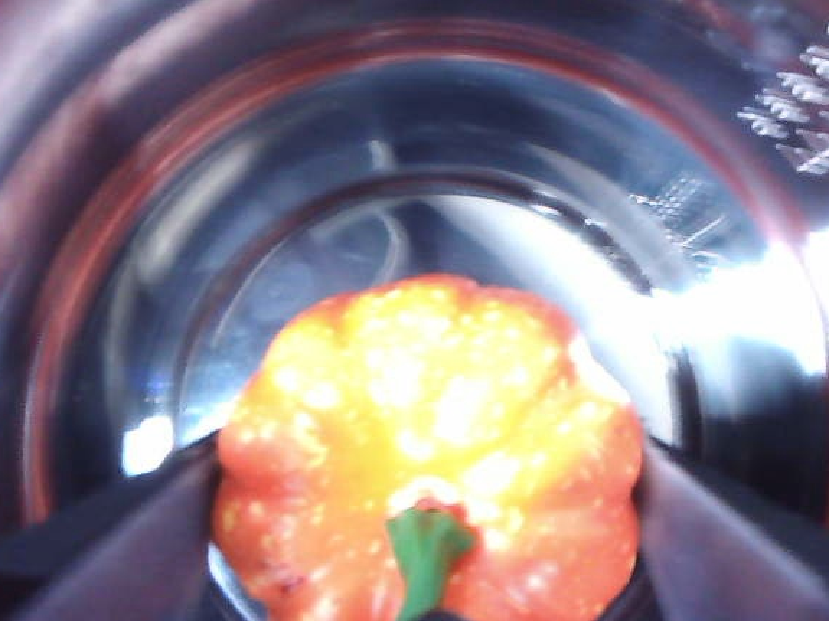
Q: Based on the wrist camera image, which vertical direction must the end effector shift to point directly at the orange pumpkin at <434, 394>?
A) up
B) down
A
